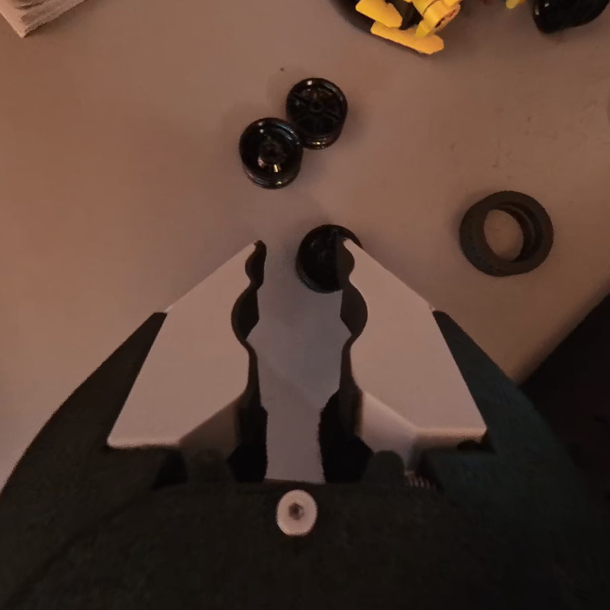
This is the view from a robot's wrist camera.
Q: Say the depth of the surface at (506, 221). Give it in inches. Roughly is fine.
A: The camera is 7 in from the surface at (506, 221).
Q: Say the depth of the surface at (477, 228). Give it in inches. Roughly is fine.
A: The camera is 6 in from the surface at (477, 228).
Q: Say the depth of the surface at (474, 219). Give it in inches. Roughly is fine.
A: The camera is 7 in from the surface at (474, 219).
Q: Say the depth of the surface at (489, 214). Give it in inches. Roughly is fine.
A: The camera is 7 in from the surface at (489, 214).
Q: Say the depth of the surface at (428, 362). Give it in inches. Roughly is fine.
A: The camera is 3 in from the surface at (428, 362).
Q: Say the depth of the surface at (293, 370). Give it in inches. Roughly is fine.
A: The camera is 7 in from the surface at (293, 370).
